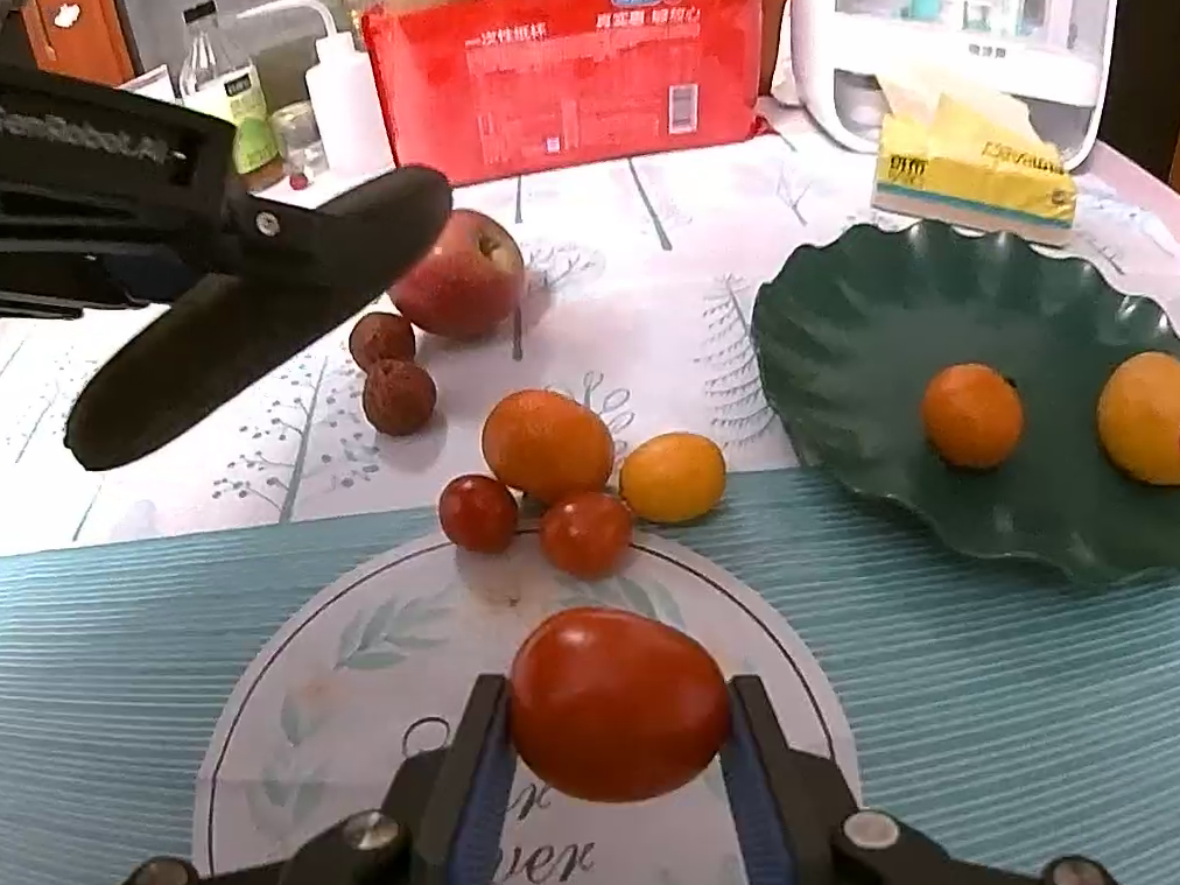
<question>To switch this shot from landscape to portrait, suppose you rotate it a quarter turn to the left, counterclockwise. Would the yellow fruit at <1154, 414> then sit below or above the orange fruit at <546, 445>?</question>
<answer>above</answer>
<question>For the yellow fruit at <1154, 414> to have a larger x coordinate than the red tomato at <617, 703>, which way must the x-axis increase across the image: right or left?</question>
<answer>right</answer>
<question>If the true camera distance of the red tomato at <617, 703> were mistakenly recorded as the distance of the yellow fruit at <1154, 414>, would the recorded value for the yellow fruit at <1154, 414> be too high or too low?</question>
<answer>too low</answer>
